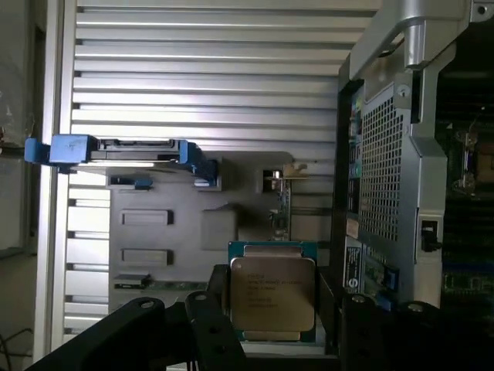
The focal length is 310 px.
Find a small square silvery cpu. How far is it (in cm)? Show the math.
Location: (273, 273)
Edges: (271, 340), (272, 242)
Size in the image = sqrt((272 - 271)^2 + (340 - 242)^2) = 98 px
Physical size ≈ 4.3 cm
Distance = focal length * physical size / size in the image = 310 * 4.3 / 98 = 13.6 cm
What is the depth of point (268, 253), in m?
0.140
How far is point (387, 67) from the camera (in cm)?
24.9
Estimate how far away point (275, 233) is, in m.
0.296
